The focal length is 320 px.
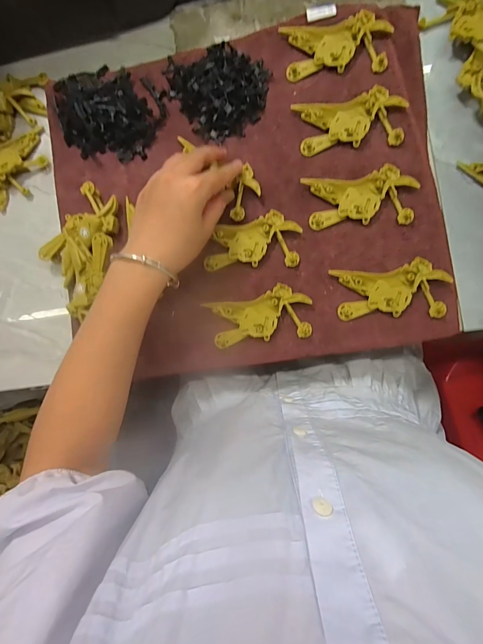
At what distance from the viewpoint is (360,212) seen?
1.020ft

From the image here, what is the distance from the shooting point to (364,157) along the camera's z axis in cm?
31.7

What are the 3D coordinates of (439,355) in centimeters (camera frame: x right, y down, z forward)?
(36.5, 6.2, 58.6)

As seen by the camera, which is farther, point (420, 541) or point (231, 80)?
point (231, 80)

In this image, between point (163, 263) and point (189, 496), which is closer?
point (189, 496)

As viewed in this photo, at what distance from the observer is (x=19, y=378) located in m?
0.367

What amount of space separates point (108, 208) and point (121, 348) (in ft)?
0.521

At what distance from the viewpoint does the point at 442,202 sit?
31.5 cm

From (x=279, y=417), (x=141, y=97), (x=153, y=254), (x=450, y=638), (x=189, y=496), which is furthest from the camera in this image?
(x=141, y=97)

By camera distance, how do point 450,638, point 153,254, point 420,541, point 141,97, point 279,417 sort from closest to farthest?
point 450,638
point 420,541
point 153,254
point 279,417
point 141,97

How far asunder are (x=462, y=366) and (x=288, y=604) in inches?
21.97

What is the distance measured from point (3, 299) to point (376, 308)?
412 millimetres

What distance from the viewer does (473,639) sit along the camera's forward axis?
0.136 meters

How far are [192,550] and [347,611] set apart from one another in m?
0.082

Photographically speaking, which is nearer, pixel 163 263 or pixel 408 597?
pixel 408 597

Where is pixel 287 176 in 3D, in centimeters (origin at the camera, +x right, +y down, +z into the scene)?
(4.8, -15.0, 32.8)

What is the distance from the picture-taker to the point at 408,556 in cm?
16.4

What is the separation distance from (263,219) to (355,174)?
0.334 feet

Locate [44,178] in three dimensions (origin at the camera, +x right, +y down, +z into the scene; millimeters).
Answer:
(-227, -165, 367)

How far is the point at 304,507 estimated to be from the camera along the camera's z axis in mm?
192

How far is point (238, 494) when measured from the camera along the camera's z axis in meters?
0.209

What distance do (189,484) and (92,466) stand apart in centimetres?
9.1

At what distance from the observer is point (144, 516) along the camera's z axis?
229mm
